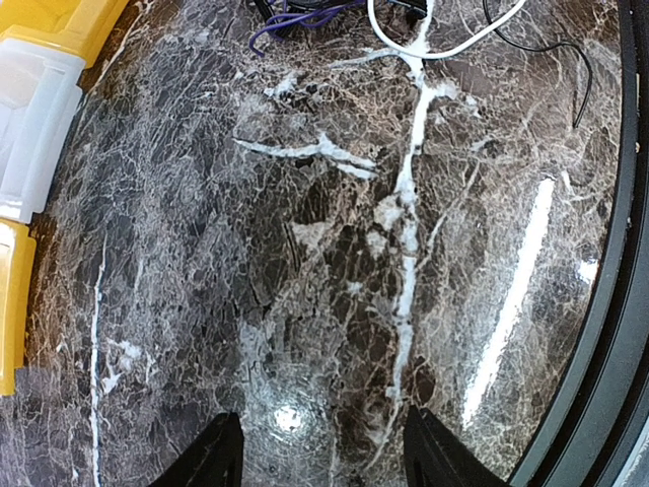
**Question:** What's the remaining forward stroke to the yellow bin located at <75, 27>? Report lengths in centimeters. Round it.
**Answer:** 16 centimeters

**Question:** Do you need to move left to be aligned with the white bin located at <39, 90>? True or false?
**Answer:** True

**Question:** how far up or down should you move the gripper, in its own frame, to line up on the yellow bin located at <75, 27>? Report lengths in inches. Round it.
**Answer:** Up: 6 inches

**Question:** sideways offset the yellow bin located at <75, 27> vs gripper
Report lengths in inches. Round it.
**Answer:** Left: 7 inches

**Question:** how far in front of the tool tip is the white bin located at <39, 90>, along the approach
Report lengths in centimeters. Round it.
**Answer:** 13 centimeters

